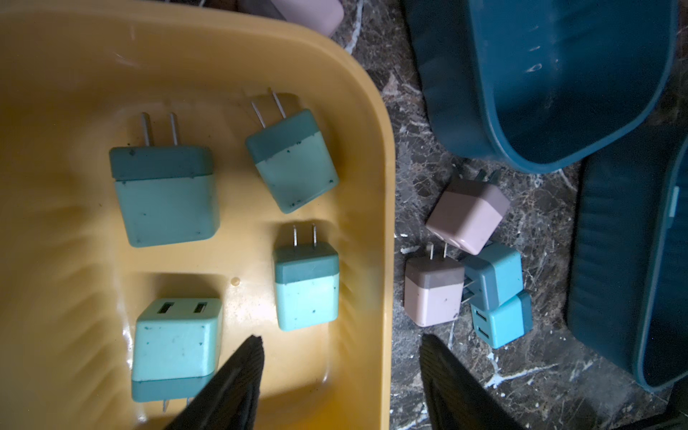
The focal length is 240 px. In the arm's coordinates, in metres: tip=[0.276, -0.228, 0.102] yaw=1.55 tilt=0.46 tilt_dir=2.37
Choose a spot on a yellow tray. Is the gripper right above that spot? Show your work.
Yellow tray: at (380, 149)
Going straight down, the gripper lands at: (309, 283)
Error right in the picture ~ 0.028 m
Error up in the picture ~ 0.075 m
Picture right, in the arm's axes = (cos(yaw), sin(yaw)) = (cos(1.55), sin(1.55)) = (0.021, 1.000)
Picture up, in the arm's axes = (-sin(yaw), cos(yaw)) = (-1.000, 0.021)
Move = error right * picture right + error up * picture up = 0.028 * (0.021, 1.000) + 0.075 * (-1.000, 0.021) = (-0.074, 0.030) m
New position = tip + move = (0.276, -0.228) + (-0.074, 0.030) = (0.202, -0.198) m
Length of the move = sqrt((-0.074)**2 + 0.030**2) = 0.080 m
Lined up (within 0.02 m)? 0.080 >= 0.02, so no
